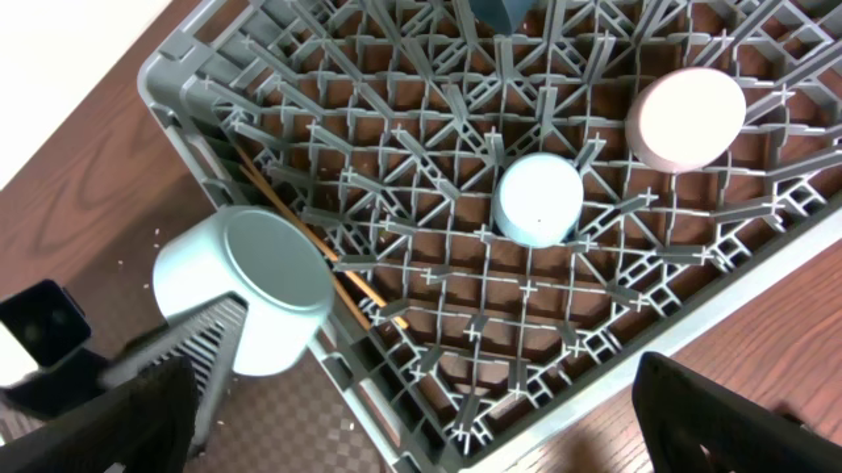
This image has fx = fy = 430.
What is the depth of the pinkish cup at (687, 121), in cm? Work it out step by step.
Actual size ≈ 6.1 cm
Edge pixels: (658, 80), (714, 159)
Apparent size = √((714 - 658)² + (159 - 80)²) = 97 px
Distance from the camera = focal length × actual size / apparent size = 430 × 6.1 / 97 = 27.0 cm
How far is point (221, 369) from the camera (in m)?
0.237
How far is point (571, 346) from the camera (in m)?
0.357
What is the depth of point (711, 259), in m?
0.346
